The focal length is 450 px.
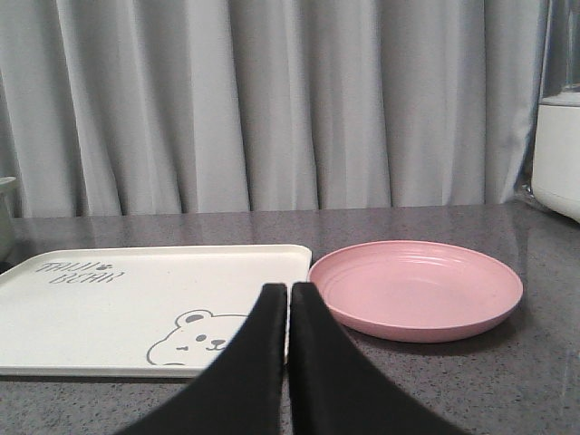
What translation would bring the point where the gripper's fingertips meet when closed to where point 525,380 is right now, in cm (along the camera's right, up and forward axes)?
(17.1, -9.8, 20.7)

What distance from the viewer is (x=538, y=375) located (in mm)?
331

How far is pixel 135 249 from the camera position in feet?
2.042

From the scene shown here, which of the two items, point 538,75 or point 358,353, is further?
point 538,75

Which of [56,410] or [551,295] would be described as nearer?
[56,410]

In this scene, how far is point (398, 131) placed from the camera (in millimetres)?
783

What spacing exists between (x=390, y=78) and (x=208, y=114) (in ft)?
1.044

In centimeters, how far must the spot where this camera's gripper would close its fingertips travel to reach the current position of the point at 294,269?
41.5

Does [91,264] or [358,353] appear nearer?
[358,353]

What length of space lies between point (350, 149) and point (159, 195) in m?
0.367

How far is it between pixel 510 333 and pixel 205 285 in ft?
1.020

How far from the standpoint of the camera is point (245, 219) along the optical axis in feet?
2.578

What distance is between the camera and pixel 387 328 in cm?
35.9

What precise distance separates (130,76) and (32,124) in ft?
0.702

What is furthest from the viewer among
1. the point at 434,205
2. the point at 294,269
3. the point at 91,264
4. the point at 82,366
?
the point at 434,205

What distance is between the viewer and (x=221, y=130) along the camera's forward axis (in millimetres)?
797

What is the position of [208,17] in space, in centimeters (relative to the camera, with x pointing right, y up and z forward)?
(-13.3, 30.9, 74.9)

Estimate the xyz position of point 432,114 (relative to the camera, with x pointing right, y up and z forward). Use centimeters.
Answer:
(24.5, 15.2, 76.7)

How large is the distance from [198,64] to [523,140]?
1.828ft

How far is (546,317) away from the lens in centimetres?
40.6

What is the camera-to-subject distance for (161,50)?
788 mm

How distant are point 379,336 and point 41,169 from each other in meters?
0.757

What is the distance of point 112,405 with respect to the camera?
0.331 metres

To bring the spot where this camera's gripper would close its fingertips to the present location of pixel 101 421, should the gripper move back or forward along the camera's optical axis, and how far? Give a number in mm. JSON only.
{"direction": "forward", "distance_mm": 195}

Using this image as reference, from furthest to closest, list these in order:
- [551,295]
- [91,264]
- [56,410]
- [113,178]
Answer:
[113,178] → [91,264] → [551,295] → [56,410]

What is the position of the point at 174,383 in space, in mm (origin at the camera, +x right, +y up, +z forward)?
(-88, -139, 349)

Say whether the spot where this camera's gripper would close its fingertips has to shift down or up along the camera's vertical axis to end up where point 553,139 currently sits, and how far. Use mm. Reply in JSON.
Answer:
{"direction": "up", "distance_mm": 122}
